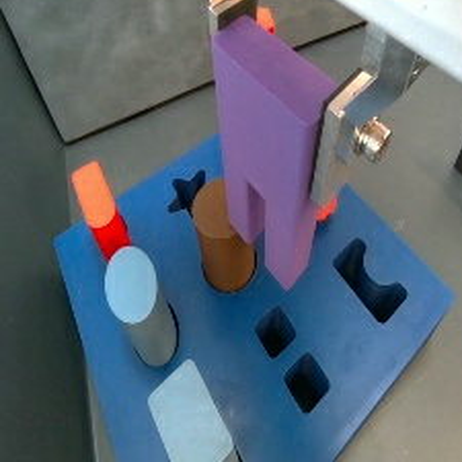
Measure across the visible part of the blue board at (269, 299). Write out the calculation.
Real size ~ 22.8 cm
Opposite edges: (104, 407), (385, 225)
Size in pixels = sqrt((385 - 104)**2 + (407 - 225)**2) = 335 px
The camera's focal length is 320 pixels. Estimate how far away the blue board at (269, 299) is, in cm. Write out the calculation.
Distance from the camera = focal length * real size / size in pixels = 320 * 22.8 / 335 = 21.8 cm
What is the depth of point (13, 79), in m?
0.352
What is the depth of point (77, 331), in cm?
28.1
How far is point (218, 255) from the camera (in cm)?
21.4
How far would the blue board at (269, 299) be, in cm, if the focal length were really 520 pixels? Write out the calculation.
Distance from the camera = focal length * real size / size in pixels = 520 * 22.8 / 335 = 35.4 cm
